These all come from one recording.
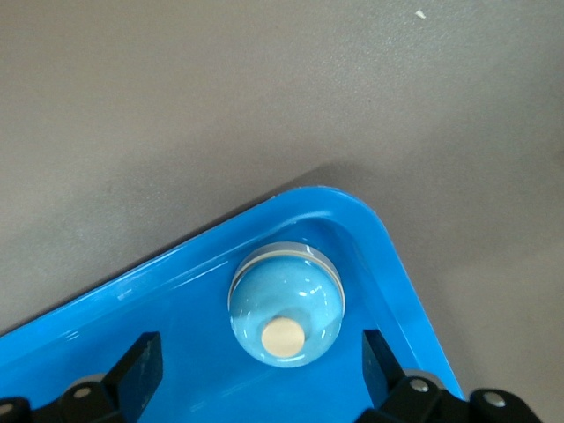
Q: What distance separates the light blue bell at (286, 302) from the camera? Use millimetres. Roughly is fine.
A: 161mm
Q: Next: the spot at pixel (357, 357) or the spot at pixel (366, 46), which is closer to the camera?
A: the spot at pixel (366, 46)
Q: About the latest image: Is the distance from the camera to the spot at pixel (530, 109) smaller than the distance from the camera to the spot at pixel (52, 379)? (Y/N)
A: Y
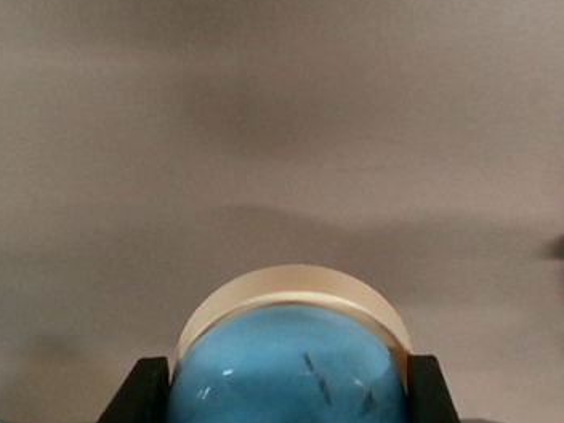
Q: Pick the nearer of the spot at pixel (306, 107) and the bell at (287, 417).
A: the bell at (287, 417)
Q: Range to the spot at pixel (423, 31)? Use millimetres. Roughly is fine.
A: 175mm
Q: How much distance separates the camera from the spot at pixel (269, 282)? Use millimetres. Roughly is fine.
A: 156mm
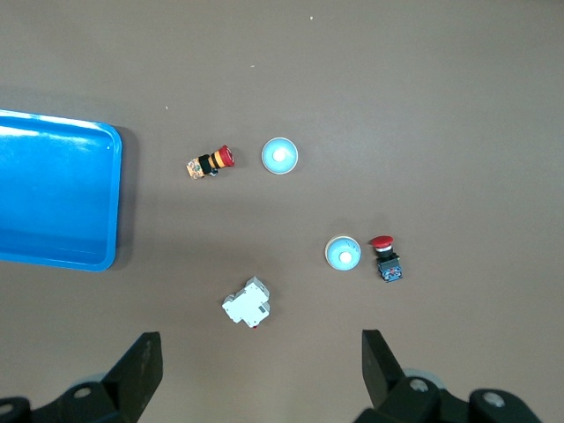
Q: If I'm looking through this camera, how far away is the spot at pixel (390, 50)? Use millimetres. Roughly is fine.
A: 582mm
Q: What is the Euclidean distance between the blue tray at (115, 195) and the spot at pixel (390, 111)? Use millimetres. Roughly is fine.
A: 501mm
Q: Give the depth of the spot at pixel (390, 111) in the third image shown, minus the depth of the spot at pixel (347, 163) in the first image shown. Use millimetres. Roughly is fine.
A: 415mm
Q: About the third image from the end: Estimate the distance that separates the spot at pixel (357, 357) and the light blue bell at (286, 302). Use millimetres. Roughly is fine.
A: 78mm
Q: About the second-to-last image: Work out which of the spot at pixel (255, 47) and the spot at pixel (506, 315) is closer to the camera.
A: the spot at pixel (255, 47)
